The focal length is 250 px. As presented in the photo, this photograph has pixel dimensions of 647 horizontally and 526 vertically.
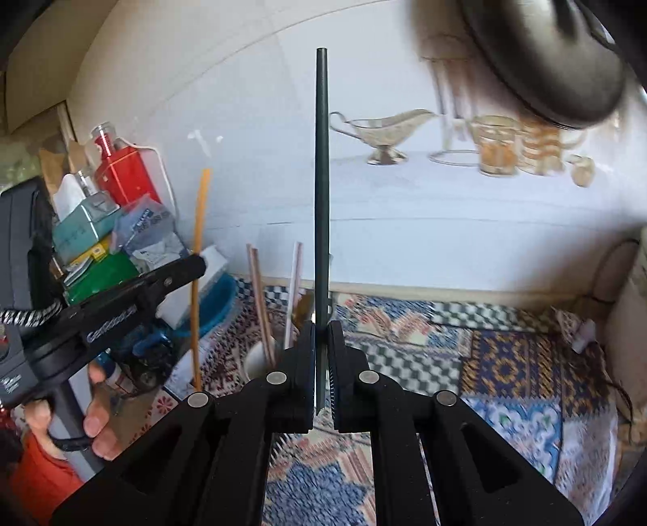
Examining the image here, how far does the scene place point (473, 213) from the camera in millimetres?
277

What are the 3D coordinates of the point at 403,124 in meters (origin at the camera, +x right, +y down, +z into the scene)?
(0.101, -0.167, 0.245)

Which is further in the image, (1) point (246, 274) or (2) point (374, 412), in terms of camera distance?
(1) point (246, 274)

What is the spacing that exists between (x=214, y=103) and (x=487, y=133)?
0.384m

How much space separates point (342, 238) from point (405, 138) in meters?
0.185

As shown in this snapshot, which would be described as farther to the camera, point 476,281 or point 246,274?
point 246,274

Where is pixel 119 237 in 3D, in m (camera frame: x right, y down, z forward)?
(-0.368, -0.056, 0.358)

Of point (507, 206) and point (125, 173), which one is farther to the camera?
point (125, 173)

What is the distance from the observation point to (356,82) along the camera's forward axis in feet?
0.753

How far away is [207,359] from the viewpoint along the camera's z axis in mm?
438

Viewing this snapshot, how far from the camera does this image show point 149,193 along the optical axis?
1.544 feet

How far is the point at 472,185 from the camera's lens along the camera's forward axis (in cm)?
25.5

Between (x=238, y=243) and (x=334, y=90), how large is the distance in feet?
1.156

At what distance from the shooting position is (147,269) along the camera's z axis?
15.30 inches

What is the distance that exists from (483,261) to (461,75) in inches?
10.21

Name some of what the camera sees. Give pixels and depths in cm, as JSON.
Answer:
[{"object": "dark green chopstick", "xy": [322, 182], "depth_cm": 9.6}]

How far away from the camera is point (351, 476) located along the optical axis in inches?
8.82

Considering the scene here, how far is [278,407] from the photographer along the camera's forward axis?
6.8 centimetres
